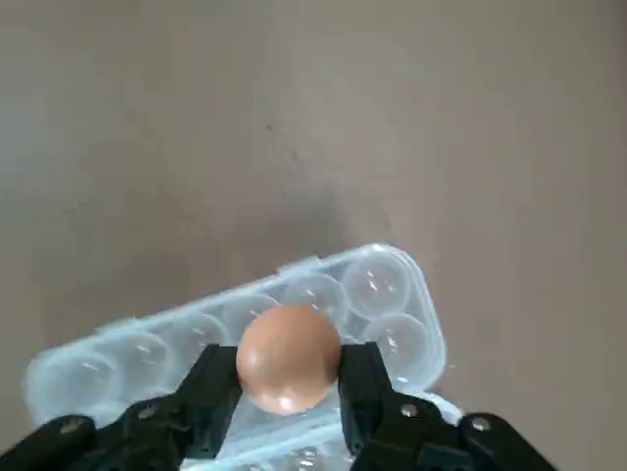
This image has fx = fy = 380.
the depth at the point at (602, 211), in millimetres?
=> 294 millimetres
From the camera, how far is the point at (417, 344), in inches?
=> 11.1 inches
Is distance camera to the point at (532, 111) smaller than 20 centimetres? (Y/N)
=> N
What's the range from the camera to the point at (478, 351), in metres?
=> 0.302 metres
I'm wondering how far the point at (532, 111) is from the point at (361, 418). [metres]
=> 0.288 metres
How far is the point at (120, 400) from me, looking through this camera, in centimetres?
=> 29.5 centimetres
